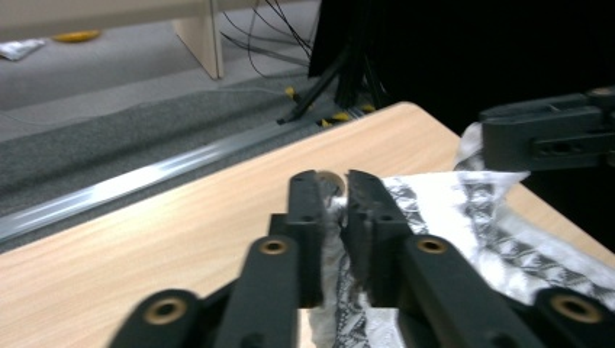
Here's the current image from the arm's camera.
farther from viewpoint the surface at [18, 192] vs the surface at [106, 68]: the surface at [106, 68]
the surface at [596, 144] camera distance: 0.12 m
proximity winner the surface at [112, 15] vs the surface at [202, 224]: the surface at [202, 224]
